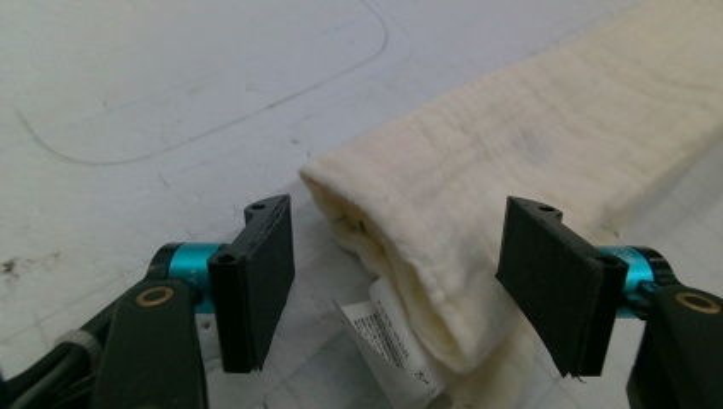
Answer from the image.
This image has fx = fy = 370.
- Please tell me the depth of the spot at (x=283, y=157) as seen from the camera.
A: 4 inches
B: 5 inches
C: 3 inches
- B
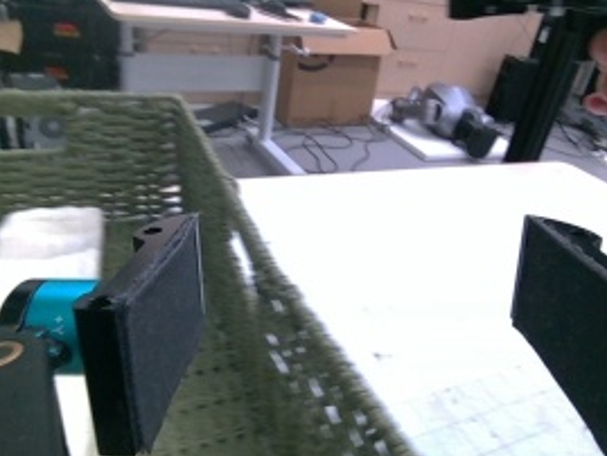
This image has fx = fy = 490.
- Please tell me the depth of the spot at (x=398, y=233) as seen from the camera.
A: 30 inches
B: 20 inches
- B
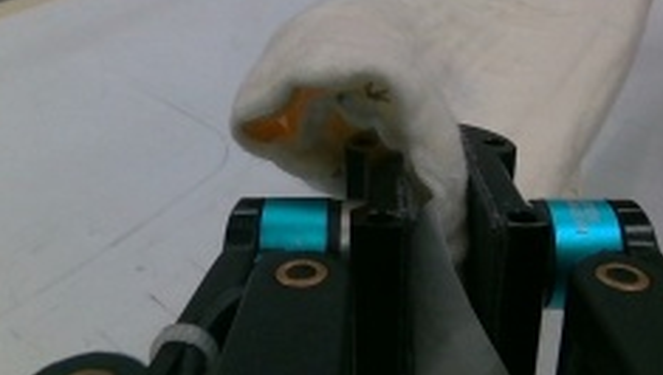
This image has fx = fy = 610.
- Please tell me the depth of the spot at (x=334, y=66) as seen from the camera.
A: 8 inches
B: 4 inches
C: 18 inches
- B
